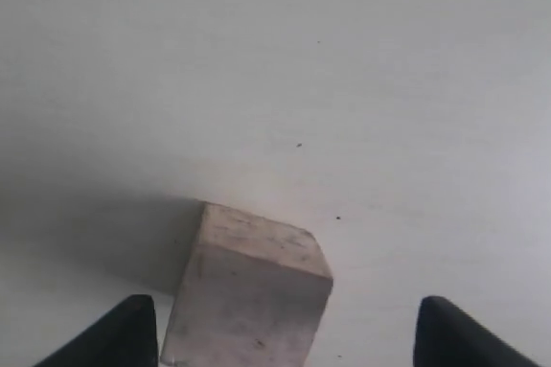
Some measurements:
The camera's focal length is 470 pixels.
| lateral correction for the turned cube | 0.008 metres left |
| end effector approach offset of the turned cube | 0.006 metres |
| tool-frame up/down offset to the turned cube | 0.004 metres up |
